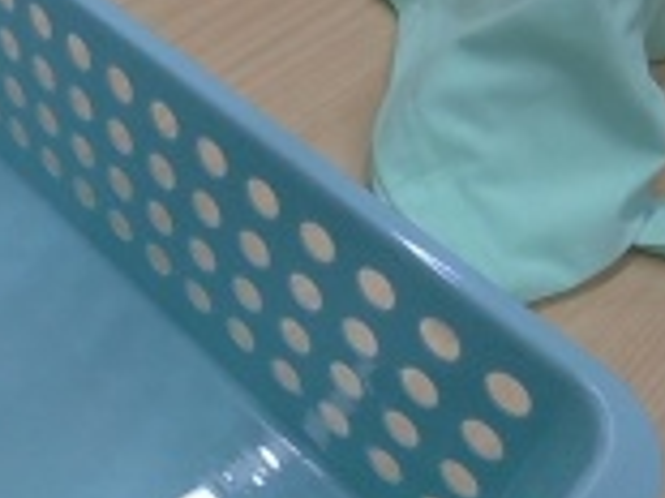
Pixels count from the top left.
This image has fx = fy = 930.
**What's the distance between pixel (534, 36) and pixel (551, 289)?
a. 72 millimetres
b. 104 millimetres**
a

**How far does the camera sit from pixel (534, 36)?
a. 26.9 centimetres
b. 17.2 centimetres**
a

